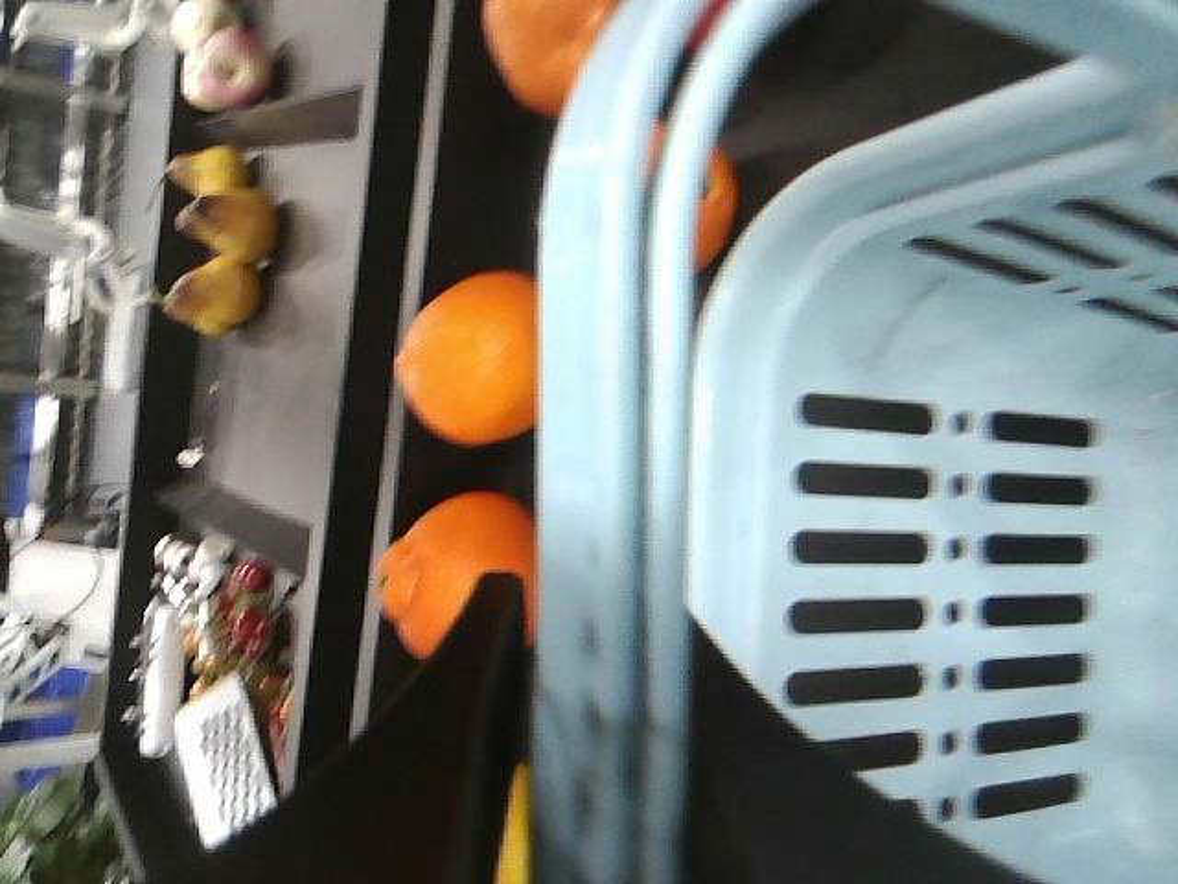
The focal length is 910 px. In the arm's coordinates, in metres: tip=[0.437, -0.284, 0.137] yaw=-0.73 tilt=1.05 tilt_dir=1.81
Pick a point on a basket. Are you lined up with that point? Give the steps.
Basket: pixel (897, 468)
Where the gripper would land if lowered straight down: (570, 632)
Offset right in the image ≈ -0.037 m (as if seen from straight overhead; perspective puts the point's pixel right of the landing spot)
Offset up in the image ≈ 0.030 m
Image right, in the arm's axes = (cos(yaw), sin(yaw)) = (cos(-0.73), sin(-0.73)) = (0.745, -0.667)
Image up, in the arm's axes = (-sin(yaw), cos(yaw)) = (0.667, 0.745)
Move = offset right * image right + offset up * image up = -0.037 * (0.745, -0.667) + 0.030 * (0.667, 0.745) = (-0.008, 0.047) m
New position = tip + move = (0.437, -0.284) + (-0.008, 0.047) = (0.429, -0.237) m
Length of the move = sqrt((-0.008)^2 + 0.047^2) = 0.048 m
Lined up (within 0.02 m)? 0.048 >= 0.02, so no
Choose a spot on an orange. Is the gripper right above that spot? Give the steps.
Orange: pixel (464, 367)
Where the gripper would land if lowered straight down: (570, 632)
Offset right in the image ≈ -0.304 m
Offset up in the image ≈ 0.097 m
Image right, in the arm's axes = (cos(yaw), sin(yaw)) = (cos(-0.73), sin(-0.73)) = (0.745, -0.667)
Image up, in the arm's axes = (-sin(yaw), cos(yaw)) = (0.667, 0.745)
Move = offset right * image right + offset up * image up = -0.304 * (0.745, -0.667) + 0.097 * (0.667, 0.745) = (-0.162, 0.275) m
New position = tip + move = (0.437, -0.284) + (-0.162, 0.275) = (0.275, -0.009) m
Length of the move = sqrt((-0.162)^2 + 0.275^2) = 0.319 m
Lined up (within 0.02 m)? 0.319 >= 0.02, so no
